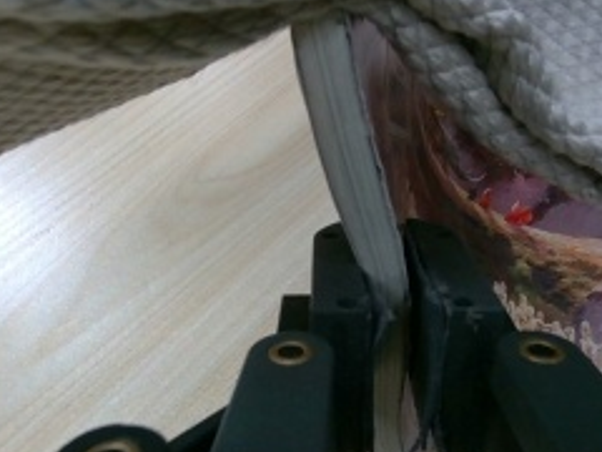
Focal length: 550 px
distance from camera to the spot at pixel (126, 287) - 19.9 centimeters
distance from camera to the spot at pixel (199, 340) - 17.8 centimeters
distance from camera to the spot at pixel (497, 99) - 7.6 centimeters
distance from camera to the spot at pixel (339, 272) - 8.6 centimeters
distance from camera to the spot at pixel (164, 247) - 20.9 centimeters
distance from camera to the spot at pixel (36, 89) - 8.4 centimeters
